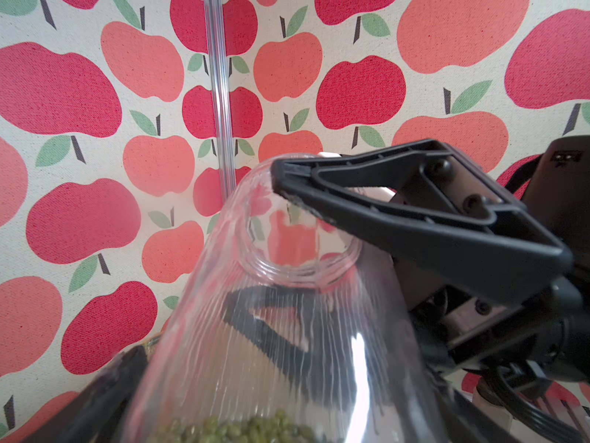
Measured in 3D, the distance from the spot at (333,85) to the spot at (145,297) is 62.0 cm.
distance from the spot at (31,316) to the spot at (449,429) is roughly 53.8 cm
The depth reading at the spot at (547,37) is 43.7 cm.
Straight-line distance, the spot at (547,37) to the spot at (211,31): 69.5 cm.
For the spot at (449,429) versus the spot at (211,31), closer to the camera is the spot at (449,429).
